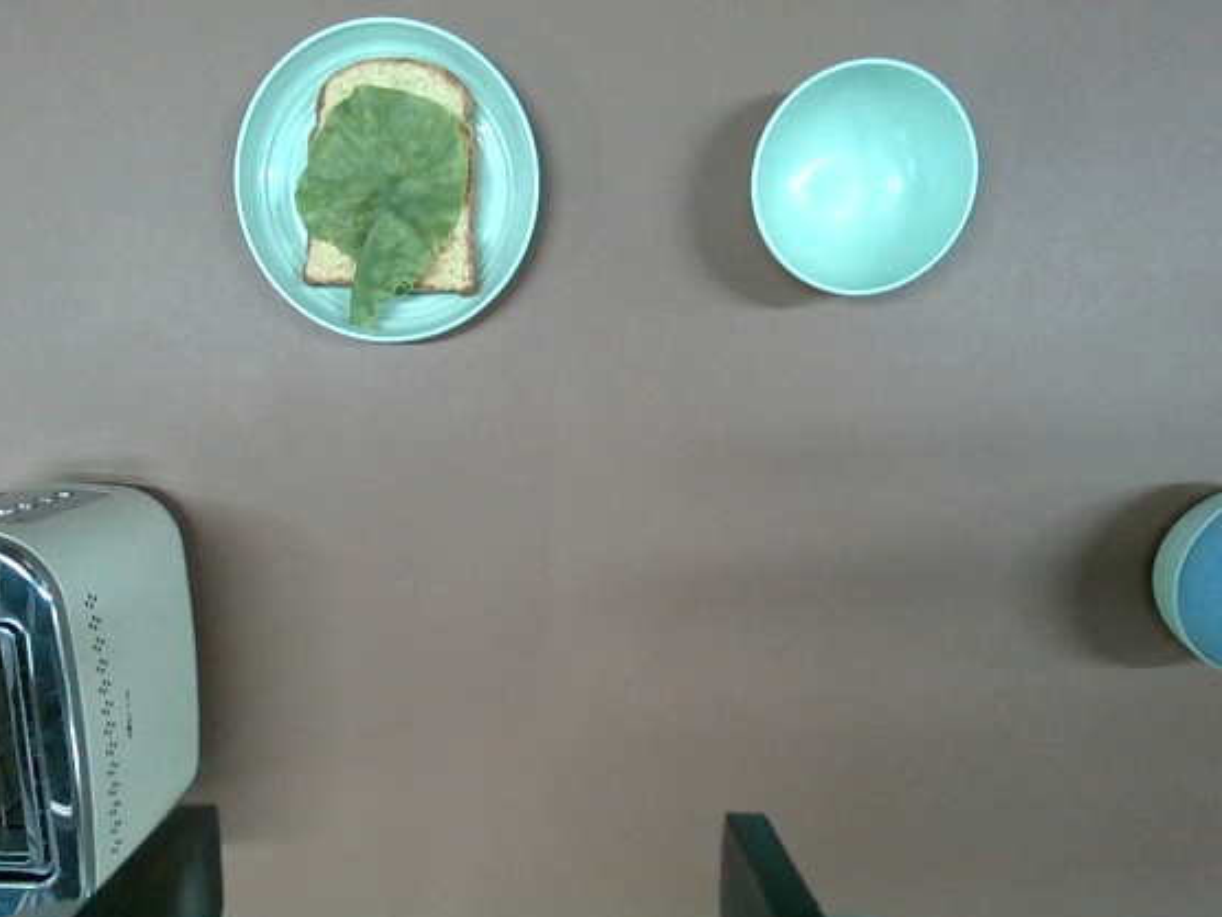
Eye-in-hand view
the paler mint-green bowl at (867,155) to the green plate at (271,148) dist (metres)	0.39
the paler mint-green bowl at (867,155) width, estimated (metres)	0.13
